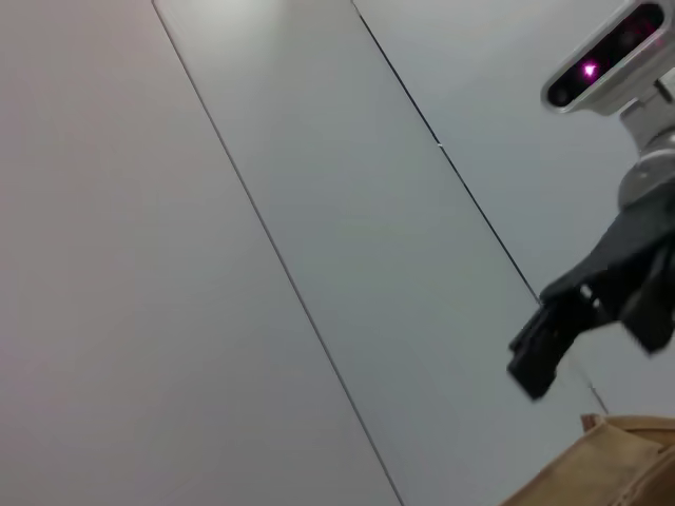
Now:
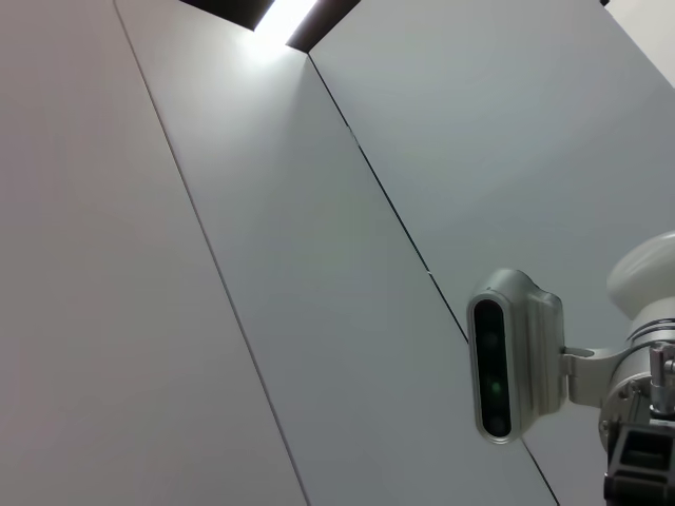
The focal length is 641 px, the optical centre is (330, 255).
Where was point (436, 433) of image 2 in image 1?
[448, 295]
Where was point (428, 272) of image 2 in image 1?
[439, 145]
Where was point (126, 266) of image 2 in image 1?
[141, 158]
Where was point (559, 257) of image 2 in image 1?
[566, 118]
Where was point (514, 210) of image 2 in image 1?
[521, 73]
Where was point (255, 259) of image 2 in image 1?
[264, 144]
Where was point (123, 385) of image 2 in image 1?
[152, 266]
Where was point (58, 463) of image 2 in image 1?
[103, 334]
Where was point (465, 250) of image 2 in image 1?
[474, 119]
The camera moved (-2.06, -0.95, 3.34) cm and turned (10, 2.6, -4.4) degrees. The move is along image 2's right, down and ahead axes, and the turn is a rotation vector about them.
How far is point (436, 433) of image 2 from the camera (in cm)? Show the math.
Same point in image 1: (448, 295)
Lens distortion: small
With the camera's turn undone = (448, 295) rotated by (-10, -2.6, 4.4) degrees = (413, 417)
Disparity in x = 413 − 436 = -23 px
Pixels from centre = 413 − 330 = 83 px
Depth = (focal length × move right − pixels from centre × move ahead) ÷ disparity = (641 × (-2.06) − 83 × 3.34) ÷ (-23) = (-1320.46 − 277.22) ÷ (-23) = -1597.68 ÷ (-23) = 69.5 cm
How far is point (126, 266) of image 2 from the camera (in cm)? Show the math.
Same point in image 1: (141, 158)
Lens distortion: small
With the camera's turn undone = (141, 158) rotated by (-10, -2.6, 4.4) degrees = (115, 255)
Disparity in x = 115 − 126 = -11 px
Pixels from centre = 115 − 330 = -215 px
Depth = (focal length × move right − pixels from centre × move ahead) ÷ disparity = (641 × (-2.06) − (-215) × 3.34) ÷ (-11) = (-1320.46 − (-718.1)) ÷ (-11) = -602.36 ÷ (-11) = 54.8 cm
